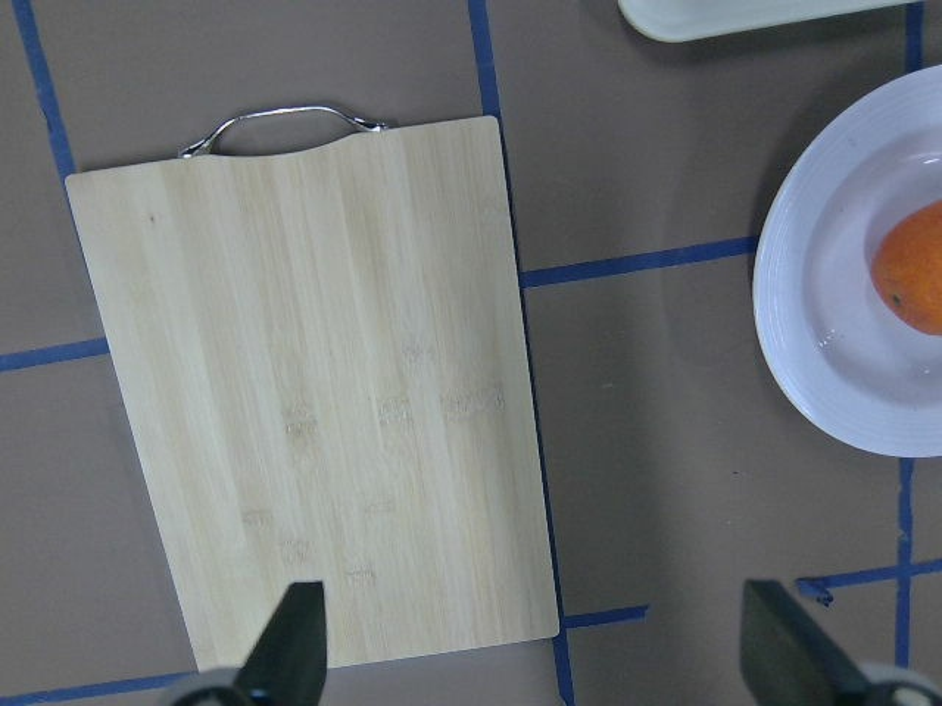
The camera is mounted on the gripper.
Input: What's the remaining forward stroke to the round plate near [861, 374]?
A) 21.0 inches
B) 10.1 inches
Output: B)
Input: Which direction and how far sideways to align the fingertips with the orange?
A) left by 8.7 inches
B) right by 8.7 inches
Output: B)
Input: which way in the cam pic up or down so the jaws face the round plate
A) up
B) down
Output: A)
